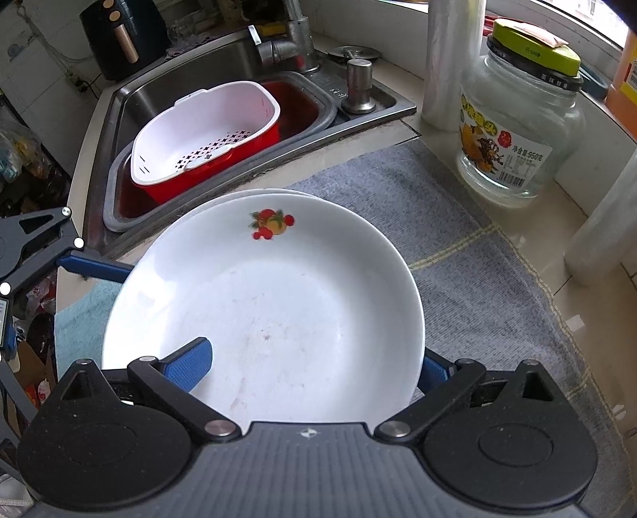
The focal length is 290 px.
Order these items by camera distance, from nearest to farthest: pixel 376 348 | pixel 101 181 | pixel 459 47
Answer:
pixel 376 348
pixel 459 47
pixel 101 181

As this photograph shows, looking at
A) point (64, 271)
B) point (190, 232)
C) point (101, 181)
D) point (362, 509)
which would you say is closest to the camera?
point (362, 509)

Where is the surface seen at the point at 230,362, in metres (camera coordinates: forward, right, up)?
(0.151, -0.042, -0.048)

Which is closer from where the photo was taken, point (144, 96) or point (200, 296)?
point (200, 296)

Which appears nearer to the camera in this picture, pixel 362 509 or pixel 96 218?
pixel 362 509

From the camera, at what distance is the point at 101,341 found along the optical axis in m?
0.214

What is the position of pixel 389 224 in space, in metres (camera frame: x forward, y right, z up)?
(0.224, 0.063, 0.038)

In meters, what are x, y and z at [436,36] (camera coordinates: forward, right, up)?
(0.193, 0.121, 0.222)

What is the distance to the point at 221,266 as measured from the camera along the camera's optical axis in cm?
17.1

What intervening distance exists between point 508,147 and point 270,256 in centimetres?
18.8

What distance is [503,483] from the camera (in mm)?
34

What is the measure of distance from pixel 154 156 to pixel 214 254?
0.317 metres

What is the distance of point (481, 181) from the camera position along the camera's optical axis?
0.218m

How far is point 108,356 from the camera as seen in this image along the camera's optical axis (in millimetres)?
128

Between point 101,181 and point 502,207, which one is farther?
point 101,181

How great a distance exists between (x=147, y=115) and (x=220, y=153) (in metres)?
0.544

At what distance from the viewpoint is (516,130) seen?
153 mm

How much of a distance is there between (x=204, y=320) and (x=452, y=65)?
0.992 ft

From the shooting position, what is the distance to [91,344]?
215mm

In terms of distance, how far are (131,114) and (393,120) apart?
623 mm

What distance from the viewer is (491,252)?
19.6cm

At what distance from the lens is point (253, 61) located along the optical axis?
627 mm

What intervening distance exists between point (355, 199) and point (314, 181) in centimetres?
4.4
